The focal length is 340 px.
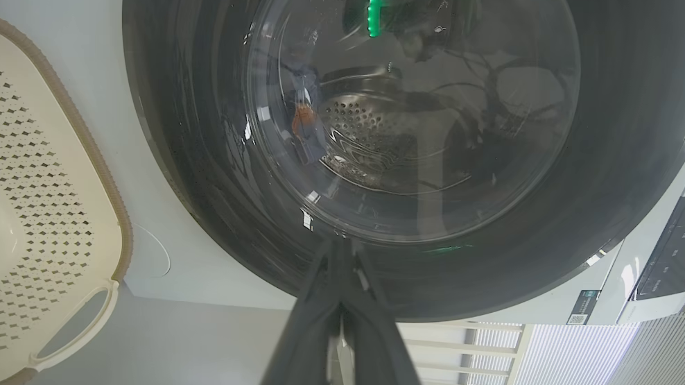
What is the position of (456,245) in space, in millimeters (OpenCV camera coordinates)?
(118, 56, 349)

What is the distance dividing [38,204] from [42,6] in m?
0.22

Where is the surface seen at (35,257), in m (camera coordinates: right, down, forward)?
(-0.361, 0.076, 0.396)

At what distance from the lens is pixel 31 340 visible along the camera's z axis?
32.0 cm

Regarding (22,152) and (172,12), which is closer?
(172,12)

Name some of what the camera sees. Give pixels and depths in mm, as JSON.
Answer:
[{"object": "door", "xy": [184, 120], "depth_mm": 310}]

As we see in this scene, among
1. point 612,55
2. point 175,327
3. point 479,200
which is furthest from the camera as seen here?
point 175,327

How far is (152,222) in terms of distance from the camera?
0.44 metres

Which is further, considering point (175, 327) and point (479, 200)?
point (175, 327)

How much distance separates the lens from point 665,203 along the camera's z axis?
0.979 feet

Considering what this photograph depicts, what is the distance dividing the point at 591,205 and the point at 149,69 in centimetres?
40.1

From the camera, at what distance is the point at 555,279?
0.33 metres

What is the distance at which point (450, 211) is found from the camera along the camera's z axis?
0.35 meters

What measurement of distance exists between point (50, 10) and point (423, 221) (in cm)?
42.1

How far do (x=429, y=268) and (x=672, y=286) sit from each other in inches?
10.52

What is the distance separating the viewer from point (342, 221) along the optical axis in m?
0.38

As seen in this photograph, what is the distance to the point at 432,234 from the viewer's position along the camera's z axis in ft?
1.17

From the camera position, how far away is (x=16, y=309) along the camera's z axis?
348 mm
